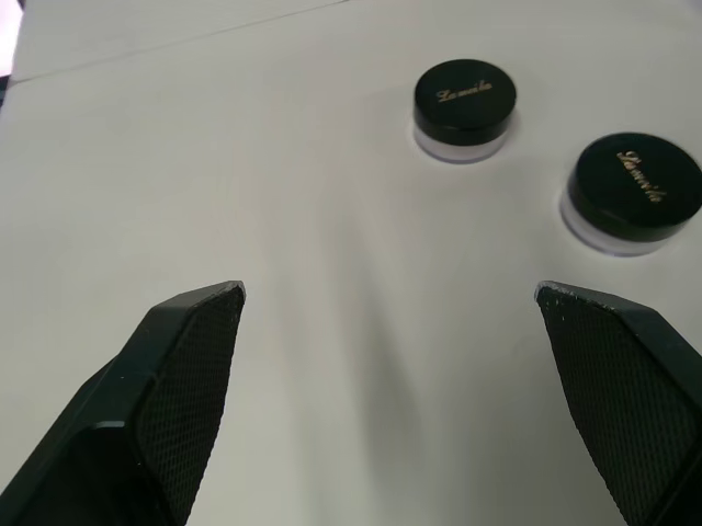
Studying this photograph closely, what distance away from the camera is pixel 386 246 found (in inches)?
8.15

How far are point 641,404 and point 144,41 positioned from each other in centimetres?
39.2

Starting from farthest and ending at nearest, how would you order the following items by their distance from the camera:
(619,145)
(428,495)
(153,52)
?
(153,52) > (619,145) > (428,495)

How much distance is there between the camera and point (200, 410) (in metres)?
0.07

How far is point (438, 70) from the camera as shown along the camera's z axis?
225 mm

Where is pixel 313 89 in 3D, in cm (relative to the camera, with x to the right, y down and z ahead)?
(-2.3, -10.8, 27.2)

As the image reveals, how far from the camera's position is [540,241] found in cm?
19.5

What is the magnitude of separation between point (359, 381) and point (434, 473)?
45 millimetres

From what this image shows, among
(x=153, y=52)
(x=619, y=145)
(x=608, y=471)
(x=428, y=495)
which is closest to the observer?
(x=608, y=471)

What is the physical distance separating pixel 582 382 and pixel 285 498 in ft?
0.39

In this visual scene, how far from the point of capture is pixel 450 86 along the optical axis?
221mm

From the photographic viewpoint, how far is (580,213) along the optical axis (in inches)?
7.44

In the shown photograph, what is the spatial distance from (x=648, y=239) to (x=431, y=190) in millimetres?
97

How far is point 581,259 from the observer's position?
0.19m

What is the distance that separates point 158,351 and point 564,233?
0.18 m

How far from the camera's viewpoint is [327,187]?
0.23m

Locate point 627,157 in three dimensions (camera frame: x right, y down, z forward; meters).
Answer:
(0.121, -0.045, 0.186)

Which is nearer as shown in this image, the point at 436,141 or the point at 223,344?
the point at 223,344

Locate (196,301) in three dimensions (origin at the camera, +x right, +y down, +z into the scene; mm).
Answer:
(-28, 7, 79)

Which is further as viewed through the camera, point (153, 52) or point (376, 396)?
point (153, 52)

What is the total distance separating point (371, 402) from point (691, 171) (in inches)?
6.54

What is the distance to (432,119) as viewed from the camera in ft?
0.71

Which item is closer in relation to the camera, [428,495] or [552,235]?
[428,495]
